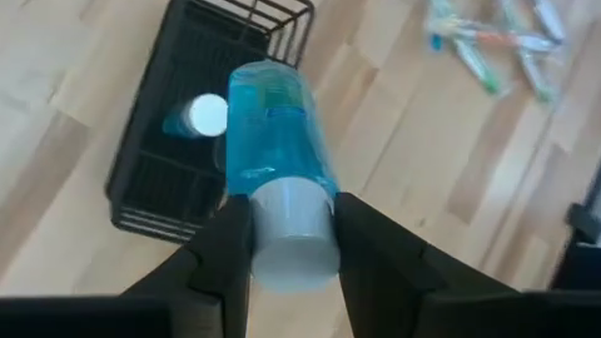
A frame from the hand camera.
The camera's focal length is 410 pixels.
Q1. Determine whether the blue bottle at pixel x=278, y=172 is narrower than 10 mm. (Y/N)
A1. N

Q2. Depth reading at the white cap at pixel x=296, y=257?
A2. It's 94 mm away.

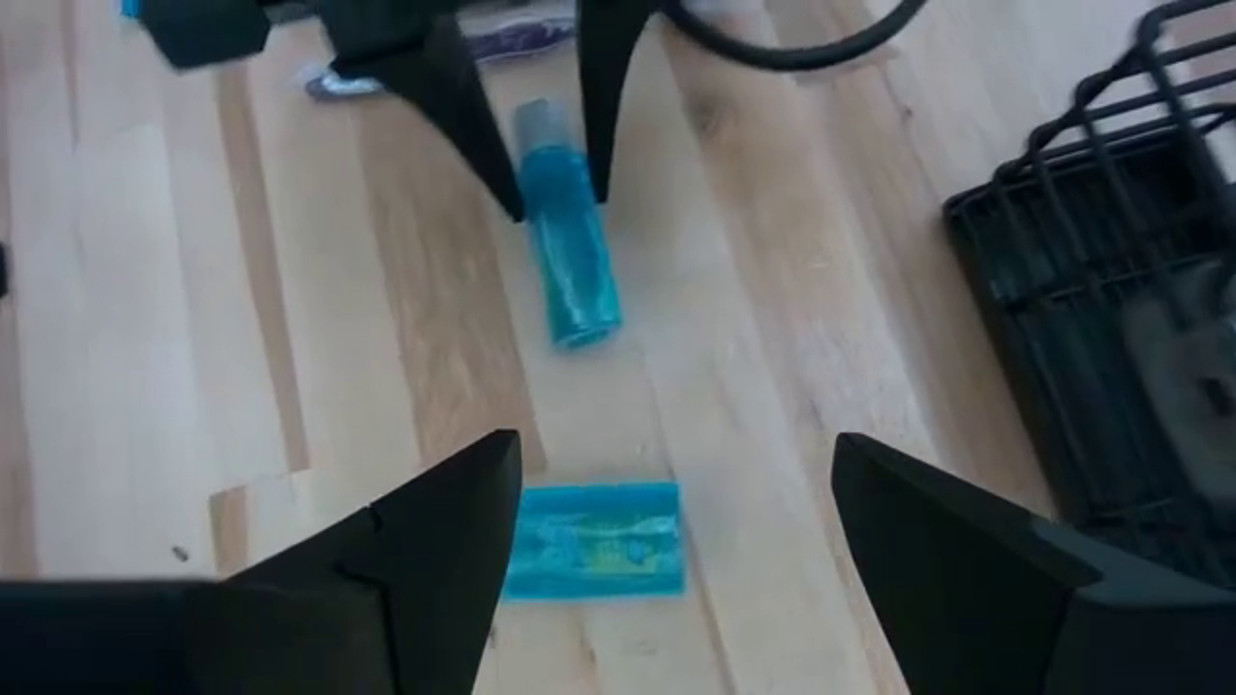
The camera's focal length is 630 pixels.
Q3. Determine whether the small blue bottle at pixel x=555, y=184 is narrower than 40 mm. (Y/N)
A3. Y

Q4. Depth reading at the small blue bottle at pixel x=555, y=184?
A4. It's 234 mm away.

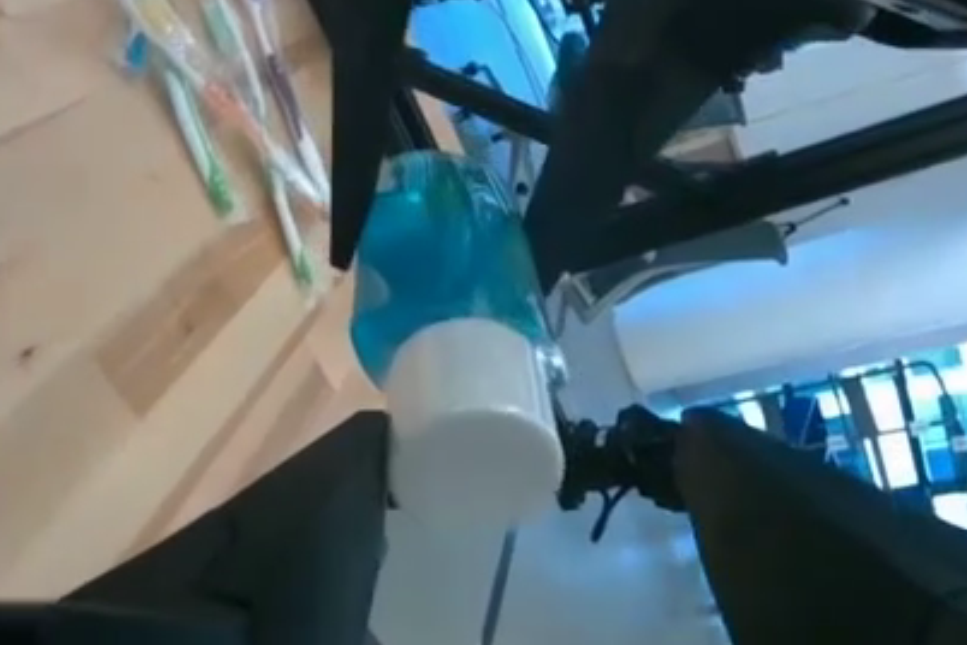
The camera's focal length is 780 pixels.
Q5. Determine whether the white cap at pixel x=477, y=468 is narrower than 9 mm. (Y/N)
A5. N

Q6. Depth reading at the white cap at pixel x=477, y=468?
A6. It's 99 mm away.

